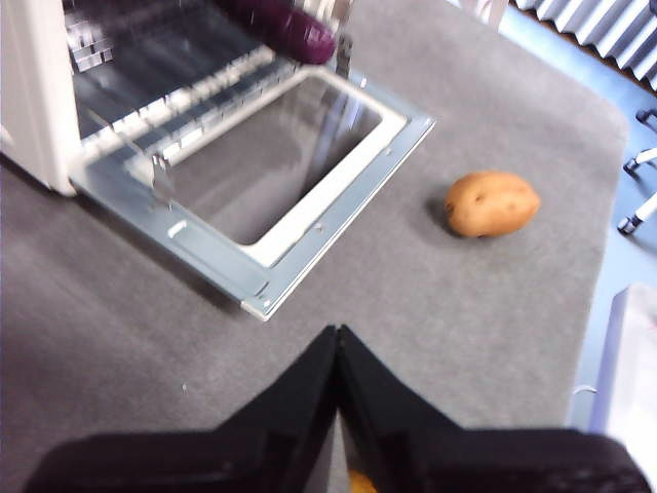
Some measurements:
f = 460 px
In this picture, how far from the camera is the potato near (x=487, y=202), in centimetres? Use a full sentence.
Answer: The potato near (x=487, y=202) sits 41.8cm from the camera.
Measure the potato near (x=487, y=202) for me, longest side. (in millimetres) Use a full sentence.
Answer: The true length of the potato near (x=487, y=202), not its pixel size, is 91mm.
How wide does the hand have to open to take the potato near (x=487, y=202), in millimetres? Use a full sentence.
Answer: To grasp the potato near (x=487, y=202), the gripper must open about 60mm.
